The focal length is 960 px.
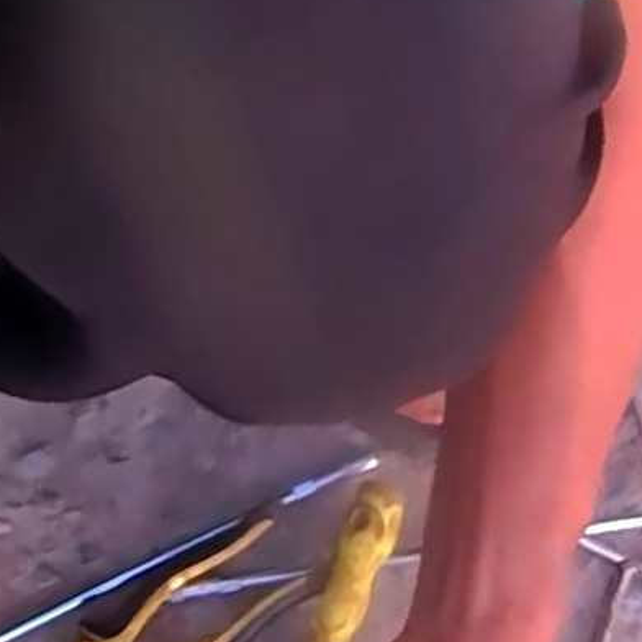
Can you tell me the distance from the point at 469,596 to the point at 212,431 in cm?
25.1

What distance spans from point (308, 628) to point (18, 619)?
0.17 m

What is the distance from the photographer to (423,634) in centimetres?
36.9

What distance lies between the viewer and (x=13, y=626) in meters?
0.53

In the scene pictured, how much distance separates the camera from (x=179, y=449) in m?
0.57

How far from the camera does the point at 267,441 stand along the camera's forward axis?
557 mm

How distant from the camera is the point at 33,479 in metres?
0.56

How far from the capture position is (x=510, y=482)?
36.8cm

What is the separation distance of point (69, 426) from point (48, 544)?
7.0 centimetres

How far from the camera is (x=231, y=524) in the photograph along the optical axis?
1.684 ft

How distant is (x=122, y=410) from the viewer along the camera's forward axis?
0.57 meters

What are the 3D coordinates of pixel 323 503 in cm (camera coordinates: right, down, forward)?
(0.1, 10.7, 55.5)

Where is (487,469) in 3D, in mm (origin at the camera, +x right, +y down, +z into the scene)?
(66, 59, 375)

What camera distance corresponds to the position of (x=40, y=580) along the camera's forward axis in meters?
0.54

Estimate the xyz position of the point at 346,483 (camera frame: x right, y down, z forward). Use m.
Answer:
(0.015, 0.096, 0.558)

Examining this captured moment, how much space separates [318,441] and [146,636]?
0.475ft
